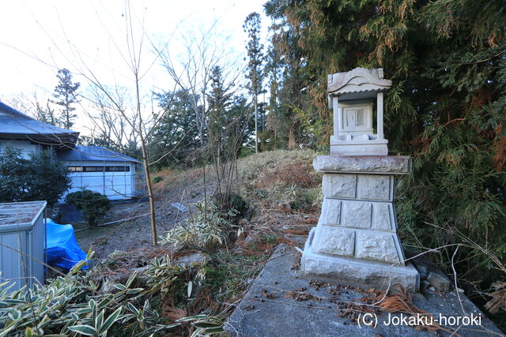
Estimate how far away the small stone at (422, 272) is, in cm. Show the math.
Endpoints: (417, 263), (424, 279)
Actual size ≈ 13.2 cm
Apparent size = √((424 - 417)² + (279 - 263)²) = 17 px
Focal length ≈ 220 px
Distance from the camera = focal length × actual size / apparent size = 220 × 13.2 / 17 = 170.8 cm
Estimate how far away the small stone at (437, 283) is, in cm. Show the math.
Endpoints: (426, 277), (450, 287)
Actual size ≈ 18.3 cm
Apparent size = √((450 - 426)² + (287 - 277)²) = 26 px
Distance from the camera = focal length × actual size / apparent size = 220 × 18.3 / 26 = 154.8 cm
